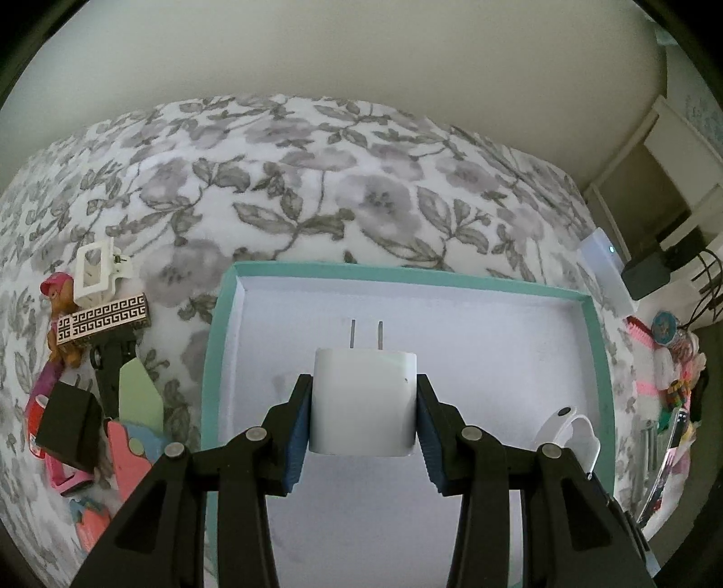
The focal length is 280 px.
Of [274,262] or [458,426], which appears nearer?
[458,426]

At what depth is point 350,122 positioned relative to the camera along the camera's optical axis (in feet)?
0.89

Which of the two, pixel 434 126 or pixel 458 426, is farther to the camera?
pixel 434 126

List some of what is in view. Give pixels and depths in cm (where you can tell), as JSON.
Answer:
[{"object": "watch", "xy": [571, 428], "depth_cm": 14.2}, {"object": "black cube", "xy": [68, 428]}, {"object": "white plug adapter", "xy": [363, 400], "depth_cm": 9.9}, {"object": "patterned box", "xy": [104, 319]}, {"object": "teal-rimmed tray", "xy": [217, 334], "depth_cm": 13.3}]

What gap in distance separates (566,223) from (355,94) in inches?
13.40

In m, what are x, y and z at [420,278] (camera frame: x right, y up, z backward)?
(0.038, 0.020, -0.172)

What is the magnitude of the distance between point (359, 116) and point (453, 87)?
16.1cm

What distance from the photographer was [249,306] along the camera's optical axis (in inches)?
6.58

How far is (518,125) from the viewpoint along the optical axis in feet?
1.05

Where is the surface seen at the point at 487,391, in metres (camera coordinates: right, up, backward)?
(0.088, -0.055, -0.172)

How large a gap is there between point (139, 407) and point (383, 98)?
43.9 centimetres

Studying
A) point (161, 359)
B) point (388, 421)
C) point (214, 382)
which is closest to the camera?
point (388, 421)

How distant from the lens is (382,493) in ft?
0.45

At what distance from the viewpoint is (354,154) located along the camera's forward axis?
244 millimetres

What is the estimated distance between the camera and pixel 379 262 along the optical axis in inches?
7.85

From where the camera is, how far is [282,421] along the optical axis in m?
0.08

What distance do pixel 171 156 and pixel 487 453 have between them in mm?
351

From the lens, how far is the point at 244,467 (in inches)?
2.40
